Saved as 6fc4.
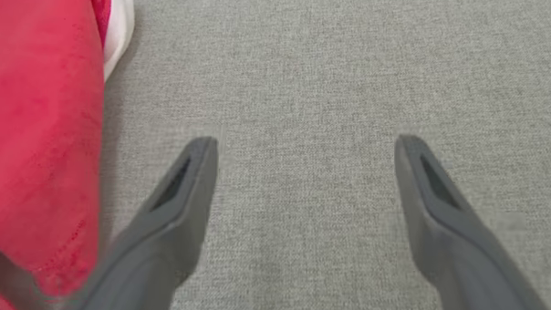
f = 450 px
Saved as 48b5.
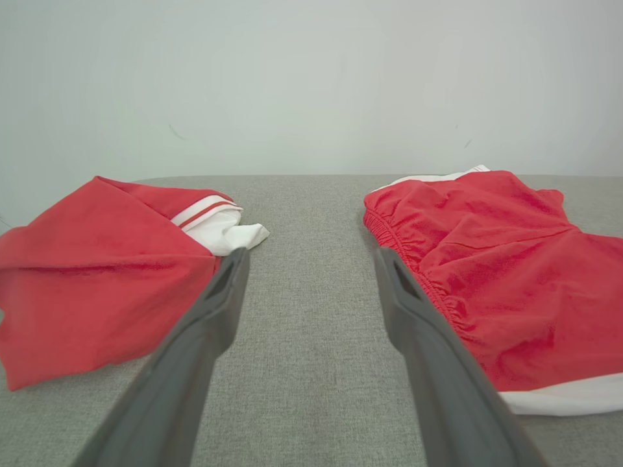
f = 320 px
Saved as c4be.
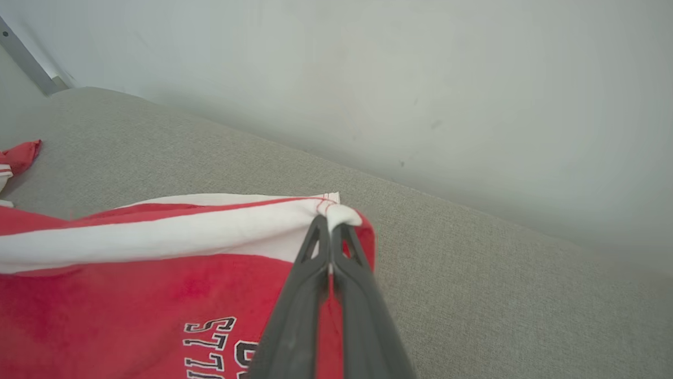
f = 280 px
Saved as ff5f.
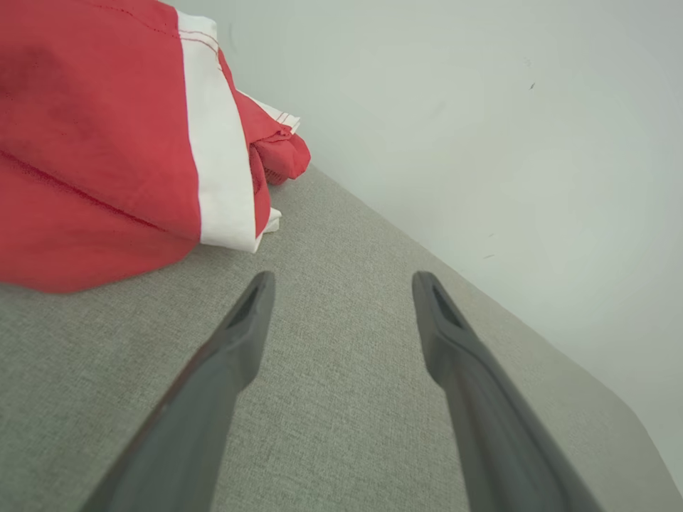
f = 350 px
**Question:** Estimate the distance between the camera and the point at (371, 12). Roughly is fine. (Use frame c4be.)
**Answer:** About 30 centimetres from the camera.

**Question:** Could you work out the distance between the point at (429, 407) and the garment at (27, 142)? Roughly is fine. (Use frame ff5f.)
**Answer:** My estimate is 27 centimetres.

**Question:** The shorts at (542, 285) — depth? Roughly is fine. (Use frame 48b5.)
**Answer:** It's 26 centimetres away.

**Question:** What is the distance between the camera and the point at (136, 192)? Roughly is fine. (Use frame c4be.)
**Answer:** Its depth is about 30 centimetres.

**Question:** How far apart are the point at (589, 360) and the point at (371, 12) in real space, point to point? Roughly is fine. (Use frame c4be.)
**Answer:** Around 38 centimetres.

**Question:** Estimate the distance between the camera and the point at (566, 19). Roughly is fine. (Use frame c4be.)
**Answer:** Close to 23 centimetres.

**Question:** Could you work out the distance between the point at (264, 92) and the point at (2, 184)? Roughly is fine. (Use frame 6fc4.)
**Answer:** ~11 centimetres

